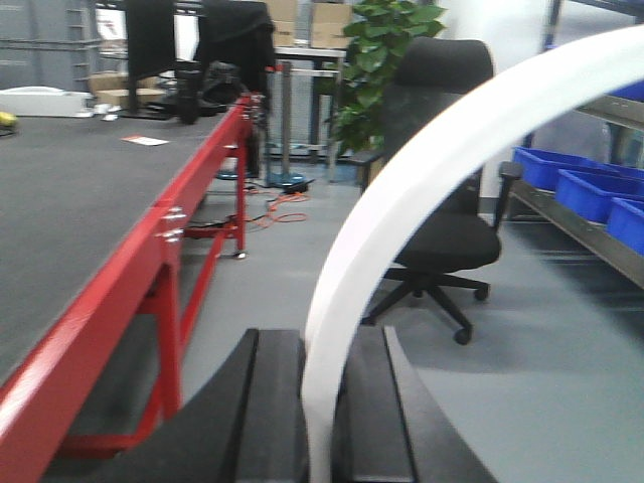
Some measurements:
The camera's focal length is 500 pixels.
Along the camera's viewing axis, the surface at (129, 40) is 1626 mm out.
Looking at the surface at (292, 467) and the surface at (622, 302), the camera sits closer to the surface at (292, 467).
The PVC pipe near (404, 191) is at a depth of 82 mm.
